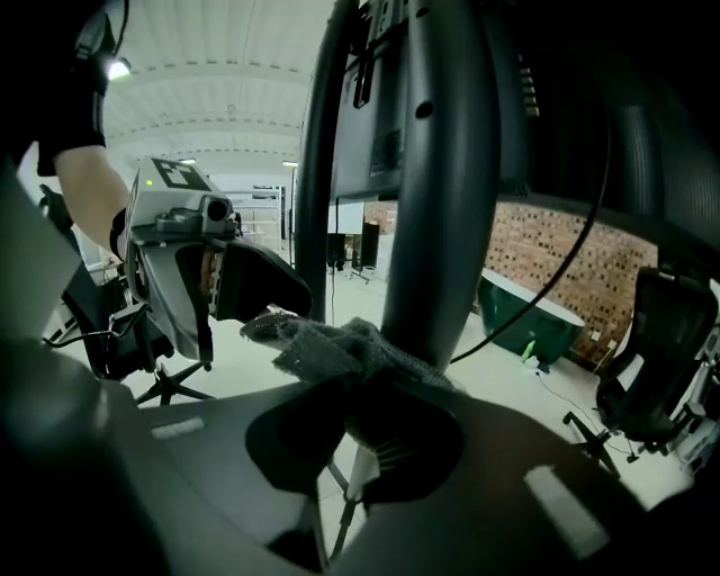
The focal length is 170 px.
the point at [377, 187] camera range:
0.23 m.
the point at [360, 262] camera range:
3.48 m.
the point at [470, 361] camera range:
1.28 m.
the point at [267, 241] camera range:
4.32 m.
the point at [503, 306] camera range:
1.40 m.
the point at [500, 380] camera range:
1.04 m.
